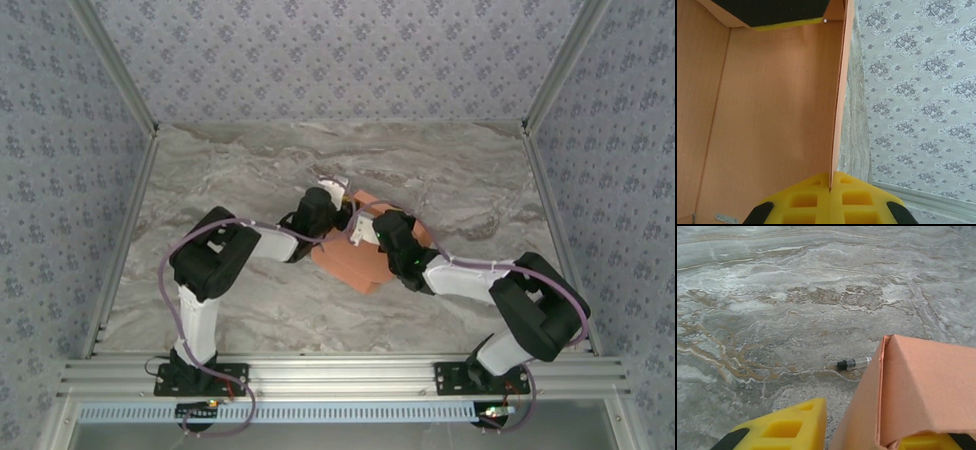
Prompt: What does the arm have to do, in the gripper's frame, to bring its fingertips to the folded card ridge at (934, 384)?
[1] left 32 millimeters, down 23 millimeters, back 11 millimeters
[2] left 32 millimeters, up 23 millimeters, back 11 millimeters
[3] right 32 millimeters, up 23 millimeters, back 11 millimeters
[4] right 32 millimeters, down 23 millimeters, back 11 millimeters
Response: 3

